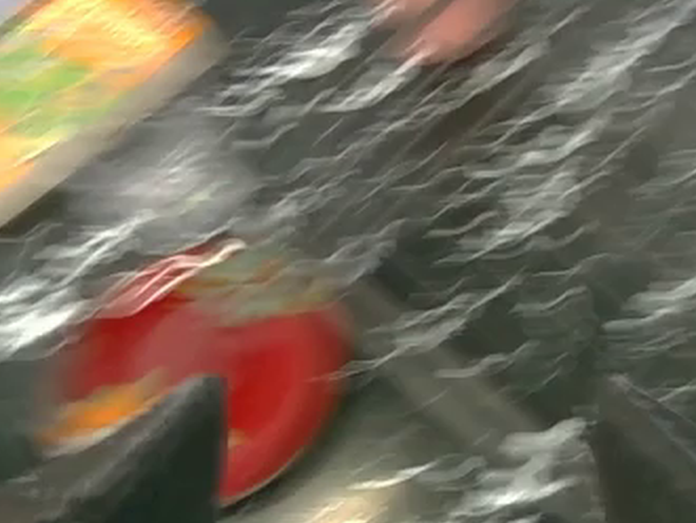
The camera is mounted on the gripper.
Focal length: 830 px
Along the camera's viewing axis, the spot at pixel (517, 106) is 0.519 meters out.
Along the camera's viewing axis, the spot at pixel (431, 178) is 0.507 meters out.
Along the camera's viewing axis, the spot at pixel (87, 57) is 0.576 meters out.
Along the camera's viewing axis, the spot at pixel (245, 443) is 0.438 meters out.
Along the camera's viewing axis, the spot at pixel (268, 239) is 0.510 meters out.
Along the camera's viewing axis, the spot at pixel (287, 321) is 0.476 meters out.
